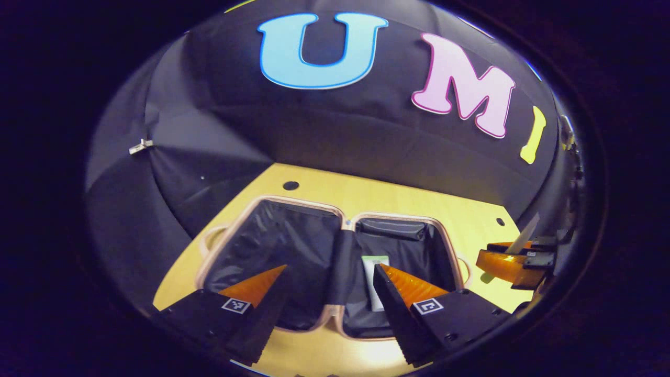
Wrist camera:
Q: i need the depth for the spot at pixel 309,275
Answer in a sentence.
A: That's 25.2 cm.
Q: Work out whether the spot at pixel 372,181 or the spot at pixel 347,89 is the more distant one. Answer in a sentence.
A: The spot at pixel 372,181 is further.
Q: Quick one: depth of the spot at pixel 393,136? Tell me briefly.
A: Maybe 43.1 cm.
Q: Less than 20 cm between the lens and the spot at pixel 214,223? True or false?
A: false
Q: Tell me how far into the scene the spot at pixel 381,182 sits, measured from the camera. Answer in a sentence.
A: I'd estimate 60.9 cm.
